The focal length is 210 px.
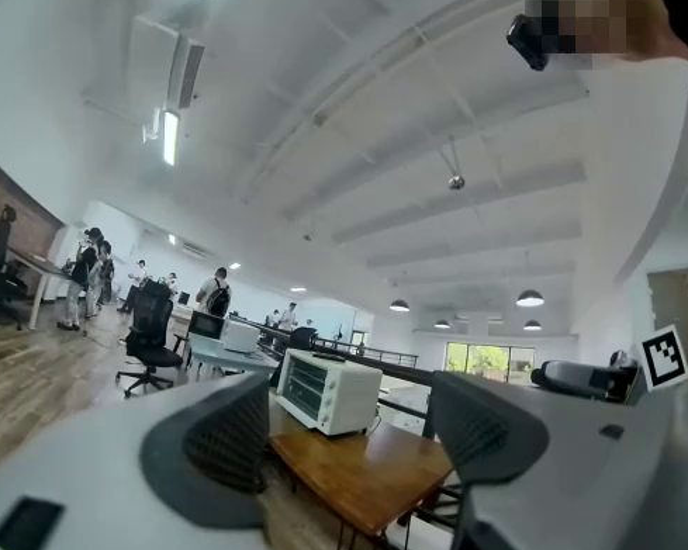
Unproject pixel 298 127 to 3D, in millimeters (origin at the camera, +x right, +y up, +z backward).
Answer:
(-566, 1812, -2271)

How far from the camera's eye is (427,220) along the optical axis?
3.914m

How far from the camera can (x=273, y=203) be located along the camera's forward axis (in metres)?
4.358

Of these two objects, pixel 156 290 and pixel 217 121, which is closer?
pixel 156 290

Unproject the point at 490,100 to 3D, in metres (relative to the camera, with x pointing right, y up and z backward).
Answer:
(1.581, 1.914, -1.617)

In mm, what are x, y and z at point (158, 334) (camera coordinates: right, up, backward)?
(-2080, -666, -1917)

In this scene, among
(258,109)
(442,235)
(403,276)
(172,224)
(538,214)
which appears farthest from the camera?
(403,276)

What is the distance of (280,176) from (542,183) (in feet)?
14.059

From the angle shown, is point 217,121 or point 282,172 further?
point 282,172

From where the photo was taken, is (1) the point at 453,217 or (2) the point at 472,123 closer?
(2) the point at 472,123

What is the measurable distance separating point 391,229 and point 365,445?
421.7cm

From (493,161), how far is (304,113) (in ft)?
8.184

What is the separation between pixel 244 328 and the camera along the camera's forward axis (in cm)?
185.7

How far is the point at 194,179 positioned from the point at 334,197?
2888 mm

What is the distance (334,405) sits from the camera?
2.197 feet

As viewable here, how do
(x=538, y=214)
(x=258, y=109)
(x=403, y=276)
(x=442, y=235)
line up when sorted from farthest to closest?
(x=403, y=276), (x=442, y=235), (x=538, y=214), (x=258, y=109)

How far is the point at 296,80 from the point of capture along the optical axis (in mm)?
1804

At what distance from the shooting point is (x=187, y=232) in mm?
3601

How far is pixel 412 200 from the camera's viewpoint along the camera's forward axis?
3.591m

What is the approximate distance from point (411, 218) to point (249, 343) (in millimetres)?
3452

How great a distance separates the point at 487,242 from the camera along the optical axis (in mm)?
3940

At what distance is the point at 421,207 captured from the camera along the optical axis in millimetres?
3734

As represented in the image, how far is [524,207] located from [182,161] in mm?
6166
